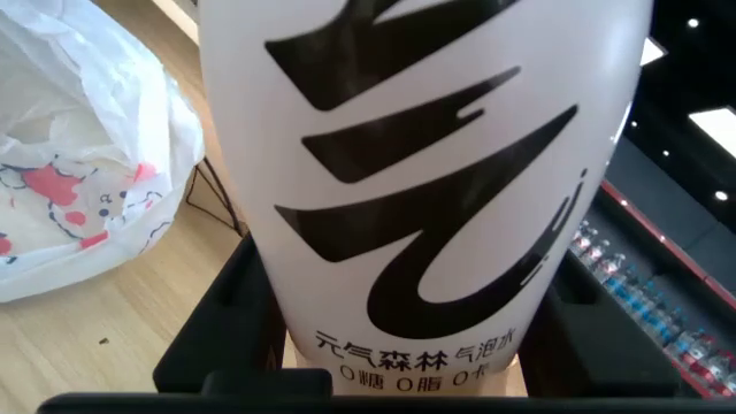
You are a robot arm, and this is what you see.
**Has the spot at pixel x=62, y=282 got more than 17 centimetres of space between it and the camera? True or false?**
true

**Measure how much further back the spot at pixel x=97, y=45 is relative to the spot at pixel x=342, y=374. [centimetres]**
25 centimetres

**From where this photo was taken, how far away is the spot at pixel x=558, y=223? [centimetres]**
6 centimetres

**Could you tell me how far apart the spot at pixel x=569, y=209 and the spot at pixel x=23, y=25 really are? [centimetres]**
41 centimetres

**Determine whether the spot at pixel x=621, y=273 or the spot at pixel x=569, y=209 is closer to the camera.**
the spot at pixel x=569, y=209

